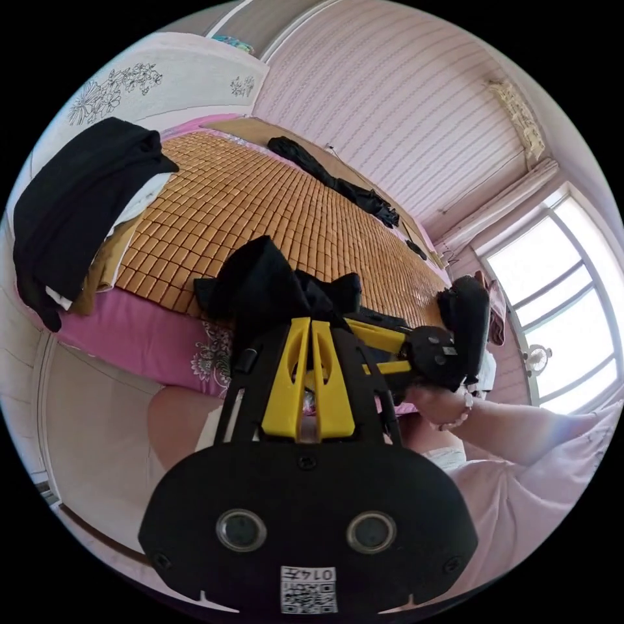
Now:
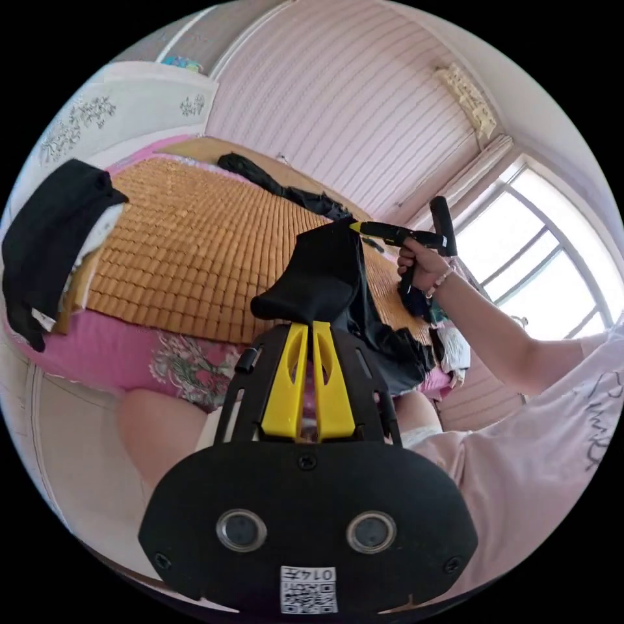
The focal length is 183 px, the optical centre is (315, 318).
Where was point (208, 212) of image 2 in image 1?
[262, 195]
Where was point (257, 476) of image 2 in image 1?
on the gripper
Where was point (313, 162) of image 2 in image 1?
[361, 158]
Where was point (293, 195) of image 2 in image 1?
[344, 189]
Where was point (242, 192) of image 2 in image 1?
[296, 179]
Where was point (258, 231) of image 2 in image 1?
[313, 222]
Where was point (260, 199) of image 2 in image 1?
[313, 189]
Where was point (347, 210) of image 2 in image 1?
[394, 211]
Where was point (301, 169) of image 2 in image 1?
[348, 163]
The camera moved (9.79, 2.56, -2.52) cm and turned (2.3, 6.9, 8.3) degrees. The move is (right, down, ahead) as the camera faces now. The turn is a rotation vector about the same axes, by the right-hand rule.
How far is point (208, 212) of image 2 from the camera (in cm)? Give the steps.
In image 1: (262, 195)
Lens distortion: too large to triangulate
Depth ≈ 60.0 cm
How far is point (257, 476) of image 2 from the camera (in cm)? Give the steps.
In image 1: it moves with the camera, so can't triangulate
Depth ≈ 4.1 cm
